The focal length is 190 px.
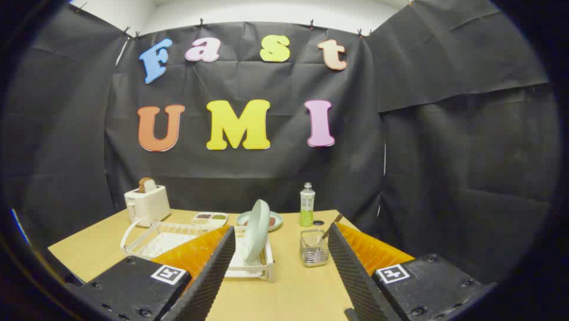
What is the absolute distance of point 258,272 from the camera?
1.307 ft

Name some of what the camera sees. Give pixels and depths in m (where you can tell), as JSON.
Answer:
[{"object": "basket", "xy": [314, 248], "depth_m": 0.464}, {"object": "pale plate", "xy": [257, 231]}, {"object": "dish rack", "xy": [255, 268], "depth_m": 0.366}]

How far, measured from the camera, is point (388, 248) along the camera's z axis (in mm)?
94

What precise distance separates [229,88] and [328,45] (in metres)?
0.755

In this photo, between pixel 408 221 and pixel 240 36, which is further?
pixel 240 36

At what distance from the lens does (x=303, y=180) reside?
1050 millimetres

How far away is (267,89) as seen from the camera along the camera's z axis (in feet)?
3.304

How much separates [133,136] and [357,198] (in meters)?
1.418

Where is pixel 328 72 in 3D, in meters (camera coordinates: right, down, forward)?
(0.277, -0.632, 1.048)

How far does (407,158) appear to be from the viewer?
0.863 meters

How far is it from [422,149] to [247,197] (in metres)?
0.969

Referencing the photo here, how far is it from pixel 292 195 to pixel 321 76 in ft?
2.731

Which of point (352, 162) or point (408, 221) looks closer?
point (408, 221)

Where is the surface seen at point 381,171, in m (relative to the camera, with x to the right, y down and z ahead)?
(0.600, 0.084, 1.069)

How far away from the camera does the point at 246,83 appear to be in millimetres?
984

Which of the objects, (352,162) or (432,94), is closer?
(432,94)

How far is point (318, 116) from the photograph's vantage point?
104.2 centimetres

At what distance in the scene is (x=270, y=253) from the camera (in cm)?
39.2
